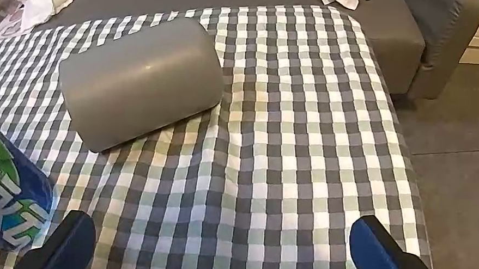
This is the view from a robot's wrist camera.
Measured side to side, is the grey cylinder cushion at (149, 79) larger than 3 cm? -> yes
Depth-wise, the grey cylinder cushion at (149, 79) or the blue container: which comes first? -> I'd say the blue container.
